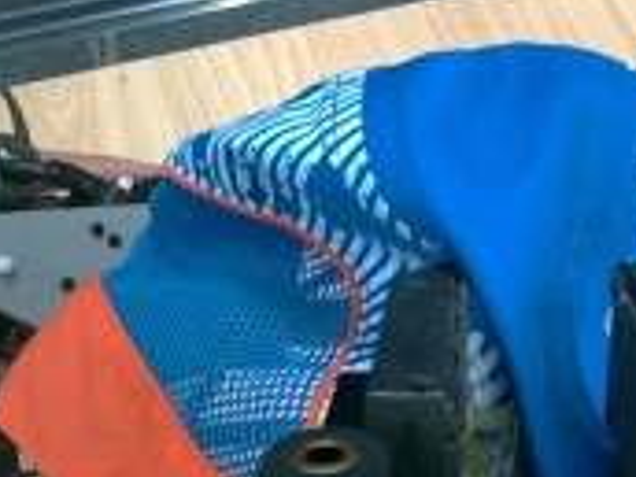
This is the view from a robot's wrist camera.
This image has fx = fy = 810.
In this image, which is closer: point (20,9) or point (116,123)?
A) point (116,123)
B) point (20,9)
A
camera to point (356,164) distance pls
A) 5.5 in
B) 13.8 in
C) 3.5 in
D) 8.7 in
A
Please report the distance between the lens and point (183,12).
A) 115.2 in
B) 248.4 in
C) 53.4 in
C
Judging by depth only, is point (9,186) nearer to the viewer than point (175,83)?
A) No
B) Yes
B
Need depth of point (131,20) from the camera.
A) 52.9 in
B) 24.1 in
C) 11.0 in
A
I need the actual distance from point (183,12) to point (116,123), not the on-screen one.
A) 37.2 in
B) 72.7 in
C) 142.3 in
A
